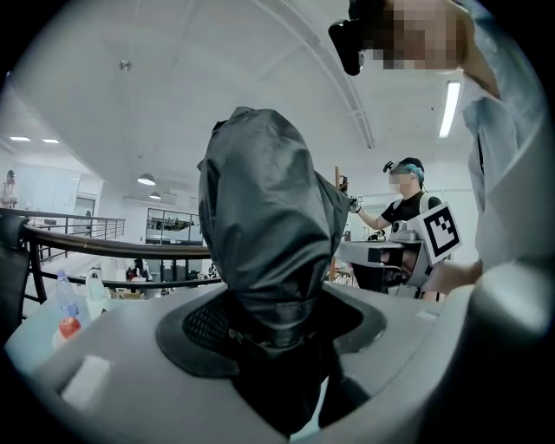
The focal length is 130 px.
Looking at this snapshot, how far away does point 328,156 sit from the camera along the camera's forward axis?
11.688ft

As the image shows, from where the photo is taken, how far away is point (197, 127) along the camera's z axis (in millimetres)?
2690

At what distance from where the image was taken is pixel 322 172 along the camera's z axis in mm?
3705

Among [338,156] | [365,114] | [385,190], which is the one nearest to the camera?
[365,114]

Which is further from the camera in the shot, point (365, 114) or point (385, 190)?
point (385, 190)

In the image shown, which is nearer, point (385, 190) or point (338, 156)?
point (385, 190)

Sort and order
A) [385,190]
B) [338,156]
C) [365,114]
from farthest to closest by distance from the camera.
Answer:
[338,156], [385,190], [365,114]

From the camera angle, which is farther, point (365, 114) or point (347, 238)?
point (347, 238)

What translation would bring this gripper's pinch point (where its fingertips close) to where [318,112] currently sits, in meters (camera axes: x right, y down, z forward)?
(0.914, -2.286, 2.103)

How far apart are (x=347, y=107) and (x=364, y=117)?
15.44 inches

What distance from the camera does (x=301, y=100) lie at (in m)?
1.99

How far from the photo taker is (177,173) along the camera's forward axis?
4721 millimetres

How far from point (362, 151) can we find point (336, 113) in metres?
1.34

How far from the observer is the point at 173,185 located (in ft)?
16.47

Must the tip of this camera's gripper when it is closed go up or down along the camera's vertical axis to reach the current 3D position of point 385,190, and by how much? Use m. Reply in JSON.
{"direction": "up", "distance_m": 0.727}

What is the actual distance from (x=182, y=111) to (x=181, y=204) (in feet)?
14.64

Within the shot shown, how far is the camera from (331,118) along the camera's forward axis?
2.31 metres

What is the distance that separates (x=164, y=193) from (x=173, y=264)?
4354mm

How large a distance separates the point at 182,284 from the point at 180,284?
0.037ft

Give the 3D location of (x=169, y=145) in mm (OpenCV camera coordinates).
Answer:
(-3212, -2253, 3041)

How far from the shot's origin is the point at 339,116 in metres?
2.21

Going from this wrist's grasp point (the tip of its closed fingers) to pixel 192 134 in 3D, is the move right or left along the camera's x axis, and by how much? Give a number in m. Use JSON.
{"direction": "left", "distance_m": 2.286}

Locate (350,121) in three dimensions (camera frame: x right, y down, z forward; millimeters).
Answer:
(1692, -2159, 2267)

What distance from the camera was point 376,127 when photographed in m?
2.05

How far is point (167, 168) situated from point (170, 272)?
5873 millimetres

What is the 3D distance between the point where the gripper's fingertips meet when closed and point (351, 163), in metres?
3.96

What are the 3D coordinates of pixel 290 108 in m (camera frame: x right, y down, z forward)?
(0.339, -2.284, 2.229)
